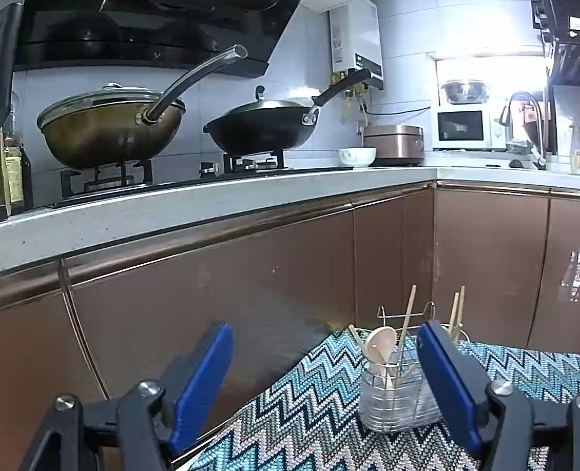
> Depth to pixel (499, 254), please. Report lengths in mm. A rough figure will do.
Depth: 961 mm.
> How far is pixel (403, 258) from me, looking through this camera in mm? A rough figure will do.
It's about 912 mm away.
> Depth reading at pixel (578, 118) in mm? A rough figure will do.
Maybe 967 mm.
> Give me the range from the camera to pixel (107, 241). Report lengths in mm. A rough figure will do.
306 mm, roughly.
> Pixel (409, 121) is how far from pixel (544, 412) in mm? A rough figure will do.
Straight line: 1809 mm.
